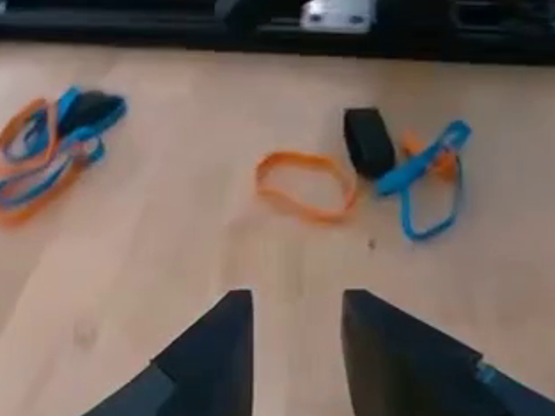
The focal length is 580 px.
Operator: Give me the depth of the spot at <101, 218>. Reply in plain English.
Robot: 0.320m from the camera.
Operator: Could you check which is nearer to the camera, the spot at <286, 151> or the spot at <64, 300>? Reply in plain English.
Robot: The spot at <64, 300> is nearer the lens.
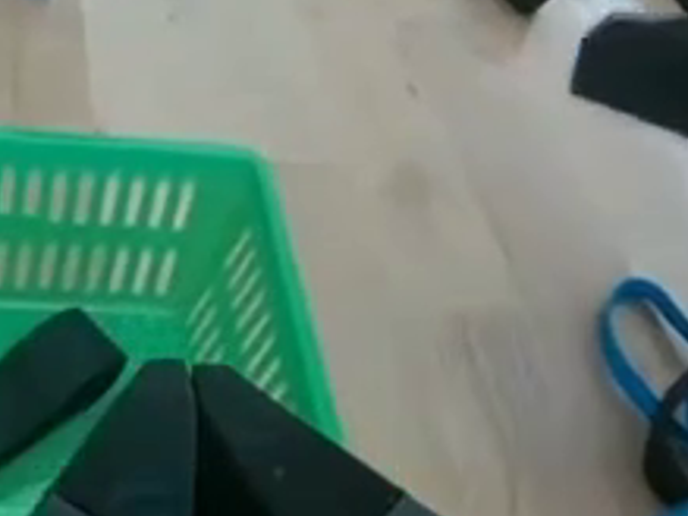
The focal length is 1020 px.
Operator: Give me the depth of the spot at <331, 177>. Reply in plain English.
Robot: 0.371m from the camera.
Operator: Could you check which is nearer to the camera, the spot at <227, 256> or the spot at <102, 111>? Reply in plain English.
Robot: The spot at <227, 256> is nearer the lens.
